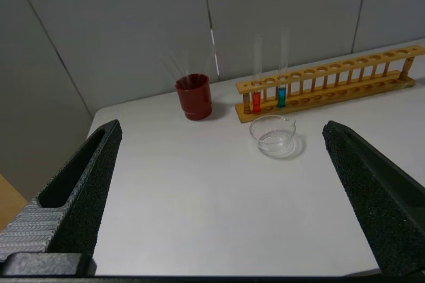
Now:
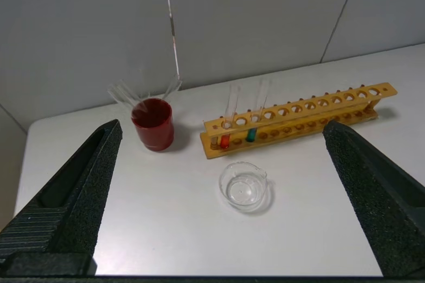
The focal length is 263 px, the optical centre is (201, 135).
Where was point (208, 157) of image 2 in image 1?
[241, 121]
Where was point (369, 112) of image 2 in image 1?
[404, 78]
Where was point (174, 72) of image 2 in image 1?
[213, 63]
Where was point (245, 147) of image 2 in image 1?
[276, 111]
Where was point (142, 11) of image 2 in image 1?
[186, 7]
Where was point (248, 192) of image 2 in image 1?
[280, 144]
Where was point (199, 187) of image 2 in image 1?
[232, 142]
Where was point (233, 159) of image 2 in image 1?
[265, 122]
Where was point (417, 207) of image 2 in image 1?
on the gripper
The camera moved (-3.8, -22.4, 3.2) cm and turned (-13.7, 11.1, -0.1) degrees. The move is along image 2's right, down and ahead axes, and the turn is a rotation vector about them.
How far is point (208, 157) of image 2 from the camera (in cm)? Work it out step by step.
Same point in image 1: (241, 121)
Lens distortion: small
Corrected for the turn = (241, 121) rotated by (13.7, -11.1, 0.1) degrees = (190, 56)
Parallax in y = 56 − 157 = -101 px
Pixels from centre = 56 − 135 = -79 px
Depth = (focal length × move down − pixels from centre × move ahead) / parallax = (263 × (-22.4) − (-79) × 3.2) / (-101) = (-5891.2 − (-252.8)) / (-101) = -5638.4 / (-101) = 55.8 cm
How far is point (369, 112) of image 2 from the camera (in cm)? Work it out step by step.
Same point in image 1: (404, 78)
Lens distortion: small
Corrected for the turn = (404, 78) rotated by (13.7, -11.1, 0.1) degrees = (344, 19)
Parallax in y = 19 − 112 = -93 px
Pixels from centre = 19 − 135 = -116 px
Depth = (focal length × move down − pixels from centre × move ahead) / parallax = (263 × (-22.4) − (-116) × 3.2) / (-93) = (-5891.2 − (-371.2)) / (-93) = -5520 / (-93) = 59.4 cm
